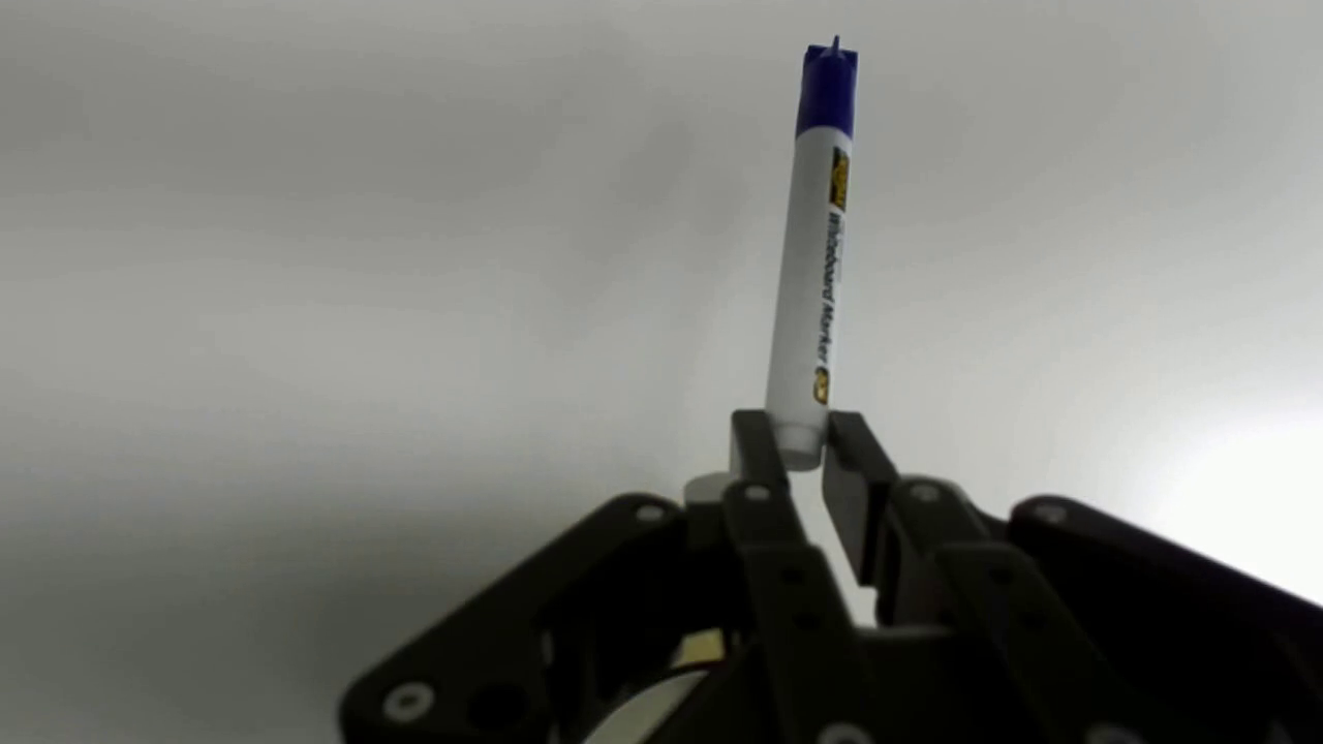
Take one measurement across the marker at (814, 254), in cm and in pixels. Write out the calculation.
Actual size ≈ 1.4 cm
Endpoints: (782, 251), (841, 257)
Size in the image = √((841 − 782)² + (257 − 251)²) = 59 px
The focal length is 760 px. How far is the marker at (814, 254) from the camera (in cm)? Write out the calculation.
Depth = focal length × actual size / size in the image = 760 × 1.4 / 59 = 18.0 cm
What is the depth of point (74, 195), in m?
0.235
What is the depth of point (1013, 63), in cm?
32.7
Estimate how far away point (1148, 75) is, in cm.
34.7
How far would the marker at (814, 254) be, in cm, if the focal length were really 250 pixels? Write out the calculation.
Depth = focal length × actual size / size in the image = 250 × 1.4 / 59 = 5.9 cm
